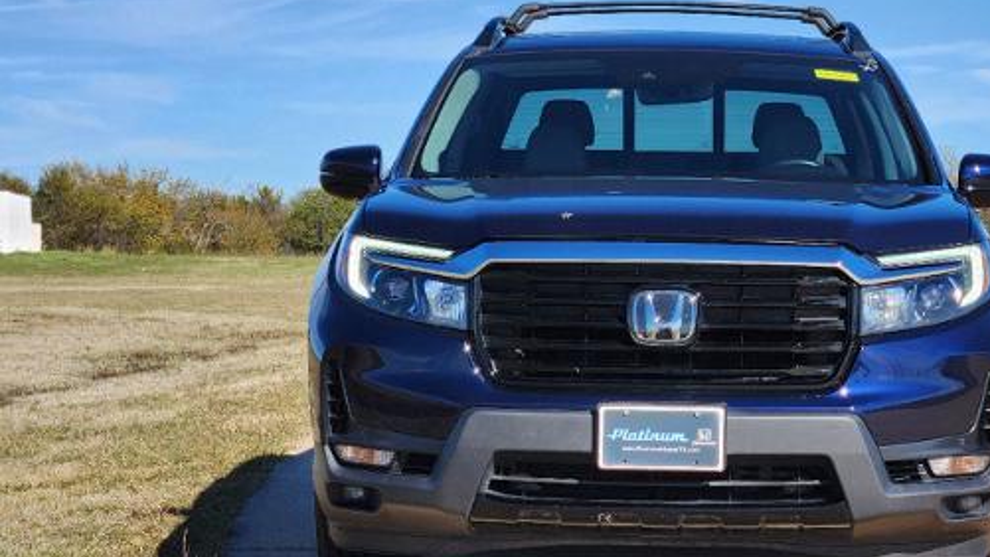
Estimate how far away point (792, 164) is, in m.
6.84
